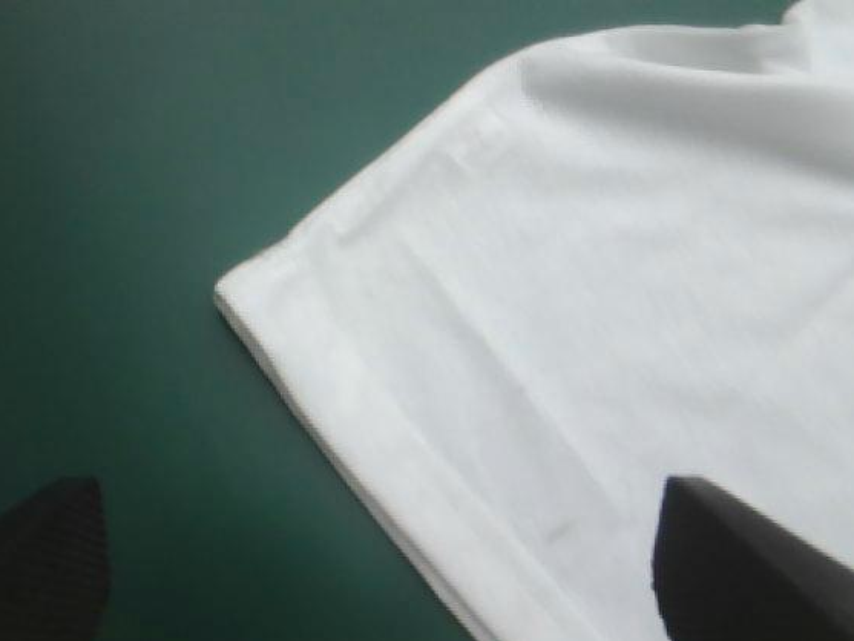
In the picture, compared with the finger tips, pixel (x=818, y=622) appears lower.
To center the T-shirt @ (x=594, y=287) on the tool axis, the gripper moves 66 mm to the right and 2 mm up.
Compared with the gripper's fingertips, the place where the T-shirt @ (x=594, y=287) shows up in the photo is higher.
